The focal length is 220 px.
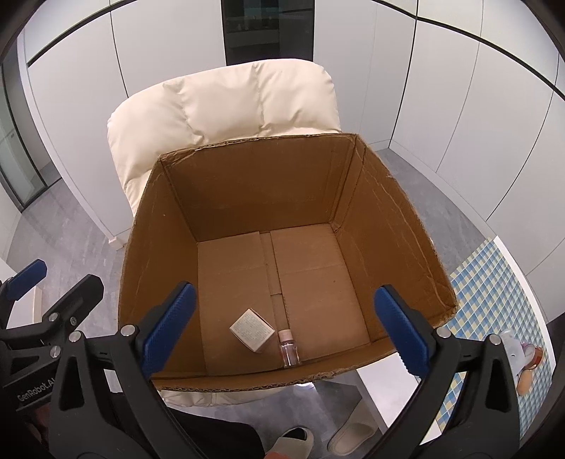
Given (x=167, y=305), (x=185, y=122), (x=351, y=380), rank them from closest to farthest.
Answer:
(x=167, y=305)
(x=351, y=380)
(x=185, y=122)

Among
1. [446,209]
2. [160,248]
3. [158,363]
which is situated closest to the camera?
[158,363]

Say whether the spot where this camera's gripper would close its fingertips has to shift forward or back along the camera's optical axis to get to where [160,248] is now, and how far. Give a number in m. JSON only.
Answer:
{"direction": "forward", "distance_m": 0.109}

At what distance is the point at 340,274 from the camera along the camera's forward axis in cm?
38.1

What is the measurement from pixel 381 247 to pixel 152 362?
0.958 feet

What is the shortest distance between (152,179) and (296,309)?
0.949 feet

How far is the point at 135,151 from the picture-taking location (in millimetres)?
320

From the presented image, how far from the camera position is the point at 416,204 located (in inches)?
41.70

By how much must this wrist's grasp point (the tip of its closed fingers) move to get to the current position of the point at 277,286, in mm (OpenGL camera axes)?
(-13, -76, -238)

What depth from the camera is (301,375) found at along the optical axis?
0.409 ft

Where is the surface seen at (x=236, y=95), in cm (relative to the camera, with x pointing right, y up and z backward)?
(-9.8, 25.9, -38.4)

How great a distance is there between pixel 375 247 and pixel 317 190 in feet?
0.445

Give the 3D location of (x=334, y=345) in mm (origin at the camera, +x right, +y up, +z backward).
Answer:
(80, -198, -301)

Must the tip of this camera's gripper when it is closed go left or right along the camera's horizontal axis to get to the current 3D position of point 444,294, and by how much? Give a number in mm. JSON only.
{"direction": "right", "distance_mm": 150}

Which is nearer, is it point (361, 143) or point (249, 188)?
point (361, 143)

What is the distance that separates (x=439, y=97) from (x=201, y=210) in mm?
1355

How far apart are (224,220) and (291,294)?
0.572 feet

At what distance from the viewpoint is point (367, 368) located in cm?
24.3

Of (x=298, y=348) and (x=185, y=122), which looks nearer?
(x=298, y=348)

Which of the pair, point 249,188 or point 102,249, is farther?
point 102,249

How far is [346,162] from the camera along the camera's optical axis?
32.4 centimetres

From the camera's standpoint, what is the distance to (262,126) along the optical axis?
446 mm

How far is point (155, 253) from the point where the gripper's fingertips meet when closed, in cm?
17.7

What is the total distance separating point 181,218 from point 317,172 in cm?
23.3

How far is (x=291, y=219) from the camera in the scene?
16.35 inches

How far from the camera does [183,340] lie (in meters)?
0.237

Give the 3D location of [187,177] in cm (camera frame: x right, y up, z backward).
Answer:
(-13.9, 6.4, -28.7)
